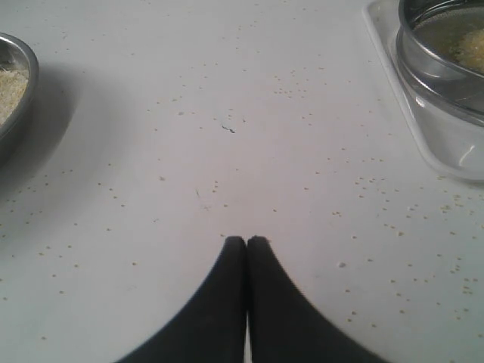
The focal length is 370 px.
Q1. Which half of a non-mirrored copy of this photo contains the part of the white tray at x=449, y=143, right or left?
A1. Right.

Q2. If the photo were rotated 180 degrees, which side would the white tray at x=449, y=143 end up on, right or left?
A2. Left.

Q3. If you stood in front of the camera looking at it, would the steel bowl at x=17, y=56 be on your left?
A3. No.

